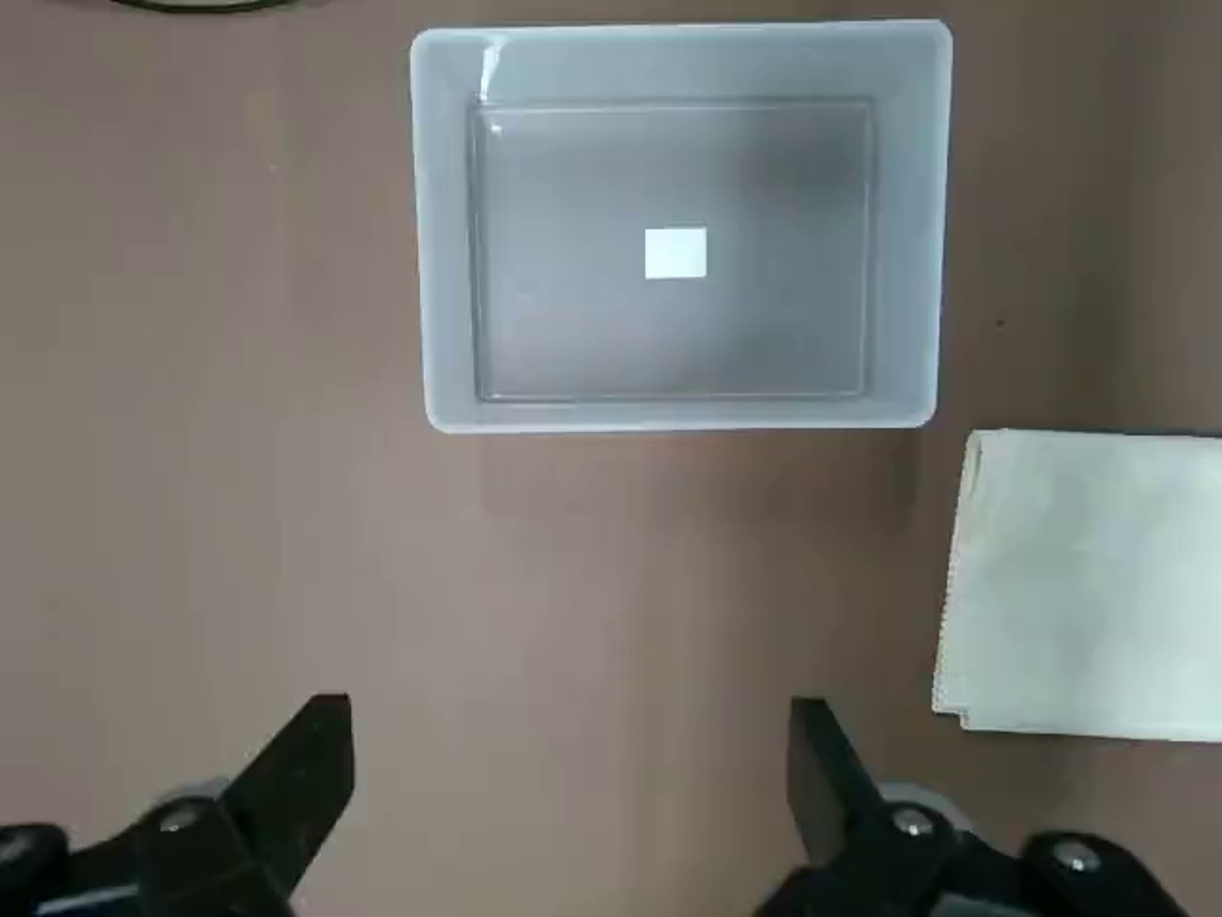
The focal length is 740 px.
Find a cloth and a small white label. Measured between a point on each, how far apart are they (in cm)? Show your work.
Cloth: pixel (1083, 581), depth ≈ 56.7 cm
Small white label: pixel (676, 256), depth ≈ 55.4 cm
Difference in the image plane ≈ 40.0 cm
Depth difference = 56.7 − 55.4 = 1.3 cm
Straight-line distance = √(difference in the image plane² + depth difference²) = √(40.0² + 1.3²) = 40.0 cm
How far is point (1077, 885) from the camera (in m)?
0.084
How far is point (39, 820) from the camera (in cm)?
62.3
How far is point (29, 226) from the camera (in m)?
0.555
